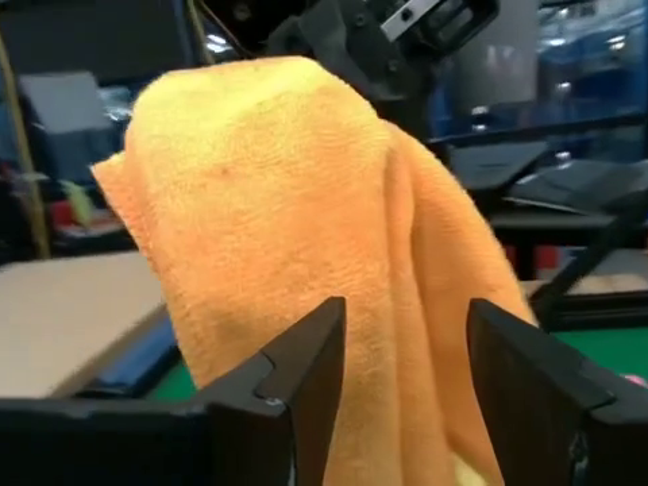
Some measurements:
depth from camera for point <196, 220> About 0.13 meters.
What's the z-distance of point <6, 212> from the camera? About 2.10 meters.
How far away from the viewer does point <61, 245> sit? About 2.14 meters.
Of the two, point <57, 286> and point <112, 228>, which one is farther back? Point <112, 228>.
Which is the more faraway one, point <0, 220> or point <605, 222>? Point <0, 220>.
